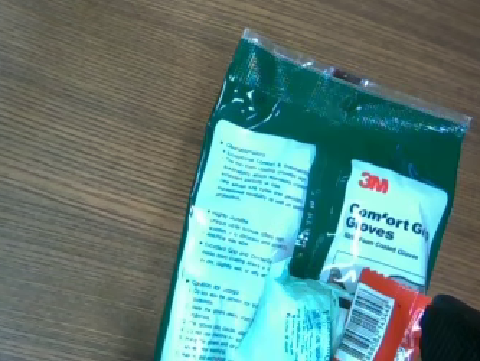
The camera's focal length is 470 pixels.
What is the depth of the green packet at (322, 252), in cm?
23.9
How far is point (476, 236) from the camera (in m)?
0.258
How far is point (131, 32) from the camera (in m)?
0.239
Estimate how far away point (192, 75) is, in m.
0.242
